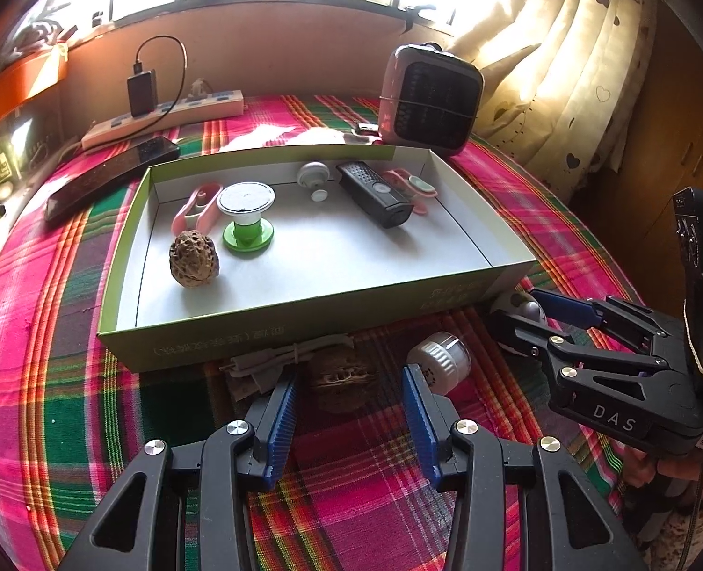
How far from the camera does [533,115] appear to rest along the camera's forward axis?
54.3 centimetres

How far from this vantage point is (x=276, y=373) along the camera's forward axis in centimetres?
11.7

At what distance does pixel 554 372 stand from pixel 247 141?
320 mm

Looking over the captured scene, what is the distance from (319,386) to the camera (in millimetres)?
103

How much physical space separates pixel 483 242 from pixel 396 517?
0.622ft

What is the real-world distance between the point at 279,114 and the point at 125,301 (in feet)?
1.127

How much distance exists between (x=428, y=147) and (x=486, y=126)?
38.4 cm

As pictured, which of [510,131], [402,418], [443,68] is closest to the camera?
[402,418]

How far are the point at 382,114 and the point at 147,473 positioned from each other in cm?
35.0

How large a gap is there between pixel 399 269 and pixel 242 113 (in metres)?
0.334

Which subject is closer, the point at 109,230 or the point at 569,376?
the point at 569,376

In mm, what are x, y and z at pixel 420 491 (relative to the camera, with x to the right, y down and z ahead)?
(30, 88, 99)

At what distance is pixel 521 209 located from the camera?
28.5cm

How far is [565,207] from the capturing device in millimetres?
346

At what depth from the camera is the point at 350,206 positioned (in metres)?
0.211

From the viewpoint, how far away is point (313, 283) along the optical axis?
159 millimetres

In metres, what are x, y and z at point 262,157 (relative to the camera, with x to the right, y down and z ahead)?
(-0.066, -0.096, 0.193)

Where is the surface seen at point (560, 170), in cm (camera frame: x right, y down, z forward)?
(63.8, -36.1, 66.1)

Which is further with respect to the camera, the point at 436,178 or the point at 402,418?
the point at 436,178

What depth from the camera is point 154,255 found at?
0.150 metres

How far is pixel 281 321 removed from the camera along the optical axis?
11.2cm

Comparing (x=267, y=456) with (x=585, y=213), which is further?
(x=585, y=213)

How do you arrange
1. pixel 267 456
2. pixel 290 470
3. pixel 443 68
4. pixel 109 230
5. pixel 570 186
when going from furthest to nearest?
1. pixel 570 186
2. pixel 443 68
3. pixel 109 230
4. pixel 290 470
5. pixel 267 456
